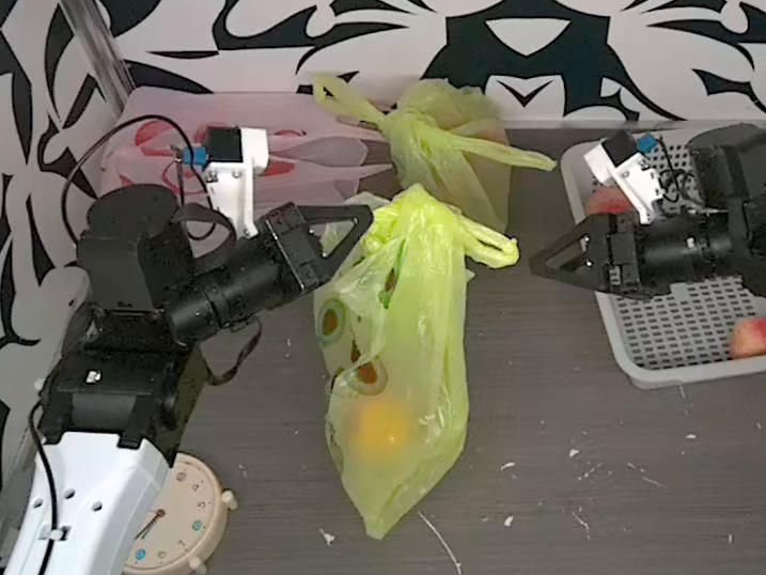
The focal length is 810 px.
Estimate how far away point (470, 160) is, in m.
1.010
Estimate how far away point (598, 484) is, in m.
0.889
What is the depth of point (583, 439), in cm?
92.2
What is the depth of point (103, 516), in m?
0.454
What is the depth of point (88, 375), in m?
0.505
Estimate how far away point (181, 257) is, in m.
0.542
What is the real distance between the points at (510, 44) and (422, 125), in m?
0.228
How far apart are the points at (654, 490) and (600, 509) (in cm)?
6.3
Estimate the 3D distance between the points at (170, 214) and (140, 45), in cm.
73.0
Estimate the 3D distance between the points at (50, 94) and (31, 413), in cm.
67.4
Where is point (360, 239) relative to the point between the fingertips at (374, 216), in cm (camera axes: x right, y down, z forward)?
-0.9, 1.9, -1.3
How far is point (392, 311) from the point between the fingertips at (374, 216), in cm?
8.2
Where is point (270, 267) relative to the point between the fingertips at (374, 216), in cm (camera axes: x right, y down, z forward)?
-6.6, 3.7, -7.7
